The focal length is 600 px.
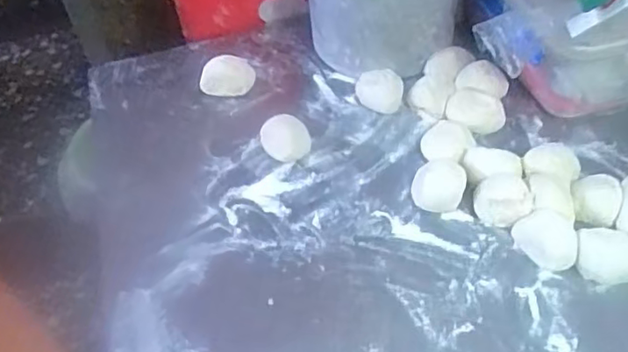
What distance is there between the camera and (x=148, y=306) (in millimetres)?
611

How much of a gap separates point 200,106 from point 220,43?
140 millimetres

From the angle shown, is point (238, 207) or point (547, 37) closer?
point (547, 37)

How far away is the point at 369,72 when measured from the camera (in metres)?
0.783

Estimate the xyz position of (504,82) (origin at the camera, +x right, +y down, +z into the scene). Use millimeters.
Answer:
(236, -116, 749)

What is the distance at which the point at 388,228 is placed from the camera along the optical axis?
0.651m

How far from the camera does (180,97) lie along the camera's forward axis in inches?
32.90

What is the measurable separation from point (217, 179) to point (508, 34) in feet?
1.188

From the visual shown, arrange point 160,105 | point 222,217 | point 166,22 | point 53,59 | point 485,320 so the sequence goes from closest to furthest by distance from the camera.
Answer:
point 485,320
point 222,217
point 160,105
point 166,22
point 53,59

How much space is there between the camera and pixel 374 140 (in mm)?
738

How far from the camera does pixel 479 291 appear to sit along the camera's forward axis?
0.592 meters

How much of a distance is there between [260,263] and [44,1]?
2412 mm

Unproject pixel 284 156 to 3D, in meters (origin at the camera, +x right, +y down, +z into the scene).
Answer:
(-0.035, -0.023, 0.718)

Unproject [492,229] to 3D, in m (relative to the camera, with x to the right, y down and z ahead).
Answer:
(0.188, 0.057, 0.636)

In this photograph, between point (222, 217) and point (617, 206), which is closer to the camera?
point (617, 206)

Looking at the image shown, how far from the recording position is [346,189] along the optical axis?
0.685 m

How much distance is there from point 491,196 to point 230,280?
0.951ft

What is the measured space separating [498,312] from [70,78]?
2045 mm

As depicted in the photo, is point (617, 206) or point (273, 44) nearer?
point (617, 206)

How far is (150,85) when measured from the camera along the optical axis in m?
0.870

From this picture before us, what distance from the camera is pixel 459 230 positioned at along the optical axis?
64.0 centimetres

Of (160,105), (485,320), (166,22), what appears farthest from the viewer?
(166,22)

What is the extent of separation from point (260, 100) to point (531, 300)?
1.379 feet
